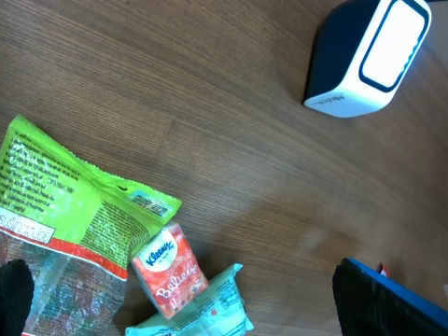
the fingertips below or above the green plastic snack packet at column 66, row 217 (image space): Below
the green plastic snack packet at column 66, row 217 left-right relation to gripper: Left
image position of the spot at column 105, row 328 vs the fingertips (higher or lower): Lower
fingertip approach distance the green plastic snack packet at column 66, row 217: 10.2 centimetres
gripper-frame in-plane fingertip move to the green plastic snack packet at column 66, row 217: Left 8.1 centimetres and down 5.1 centimetres
